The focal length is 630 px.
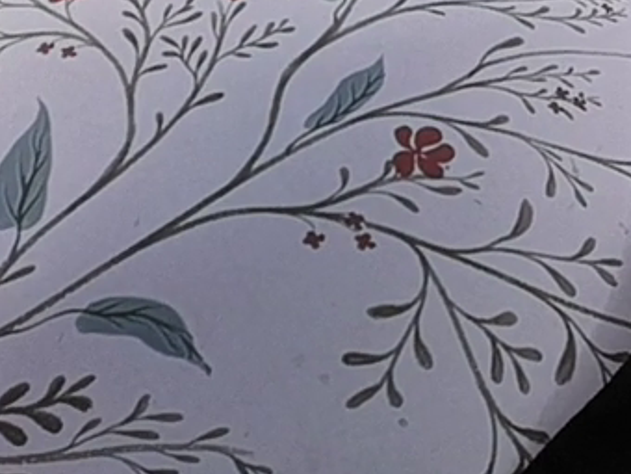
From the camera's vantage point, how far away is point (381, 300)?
0.128 m

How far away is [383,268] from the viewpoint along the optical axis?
13.1 cm

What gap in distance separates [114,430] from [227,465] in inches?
0.87

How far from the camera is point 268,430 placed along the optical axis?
0.114 metres

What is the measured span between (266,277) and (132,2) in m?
0.081

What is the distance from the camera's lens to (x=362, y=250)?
13.2 centimetres

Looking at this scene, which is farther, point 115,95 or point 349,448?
point 115,95

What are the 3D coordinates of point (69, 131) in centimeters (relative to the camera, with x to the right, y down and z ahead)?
(-5.5, -2.4, 13.3)

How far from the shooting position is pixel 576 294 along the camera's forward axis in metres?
0.135

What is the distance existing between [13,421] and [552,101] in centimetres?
14.8

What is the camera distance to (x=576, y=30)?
0.566 ft

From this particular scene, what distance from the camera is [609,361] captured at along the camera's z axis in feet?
0.424

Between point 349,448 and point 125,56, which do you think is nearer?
point 349,448

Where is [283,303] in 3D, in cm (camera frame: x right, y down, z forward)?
(-0.6, 1.3, 12.4)

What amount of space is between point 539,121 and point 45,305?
0.124 meters

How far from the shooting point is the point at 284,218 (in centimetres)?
13.2

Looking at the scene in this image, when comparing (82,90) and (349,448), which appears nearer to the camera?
(349,448)

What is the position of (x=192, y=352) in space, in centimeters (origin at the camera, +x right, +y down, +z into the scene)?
(-2.4, 2.1, 11.8)

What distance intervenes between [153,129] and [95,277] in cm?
3.6

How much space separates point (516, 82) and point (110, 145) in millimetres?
103

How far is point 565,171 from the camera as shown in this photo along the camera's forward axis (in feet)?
0.489
